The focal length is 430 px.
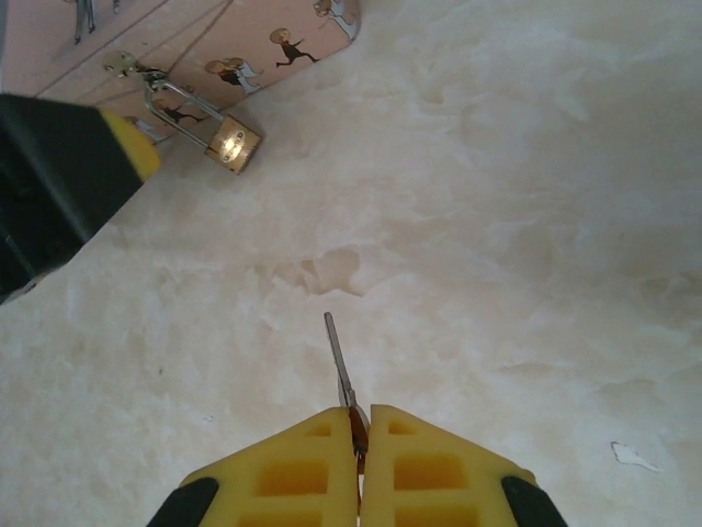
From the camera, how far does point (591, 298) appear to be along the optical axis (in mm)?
181

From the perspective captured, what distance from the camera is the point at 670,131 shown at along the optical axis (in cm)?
17.4

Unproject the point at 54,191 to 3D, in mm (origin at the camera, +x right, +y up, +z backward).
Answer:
(-112, 29, -161)

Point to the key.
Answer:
[338,357]

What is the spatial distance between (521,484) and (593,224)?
0.505 ft

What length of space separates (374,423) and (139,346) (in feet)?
0.955

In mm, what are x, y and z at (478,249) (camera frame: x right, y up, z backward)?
(61, 9, -207)

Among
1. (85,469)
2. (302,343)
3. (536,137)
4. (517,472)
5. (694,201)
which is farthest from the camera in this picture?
(85,469)

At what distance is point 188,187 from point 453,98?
20.0 cm

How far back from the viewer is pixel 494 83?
0.214 meters

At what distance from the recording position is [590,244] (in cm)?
18.3

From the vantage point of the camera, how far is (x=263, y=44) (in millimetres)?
250

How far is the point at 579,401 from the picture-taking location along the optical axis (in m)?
0.178

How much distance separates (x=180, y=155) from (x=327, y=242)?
0.515 feet

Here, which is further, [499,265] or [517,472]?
[499,265]

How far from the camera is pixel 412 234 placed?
0.737ft

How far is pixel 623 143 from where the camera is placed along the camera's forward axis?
0.182 metres

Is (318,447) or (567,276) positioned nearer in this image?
(318,447)
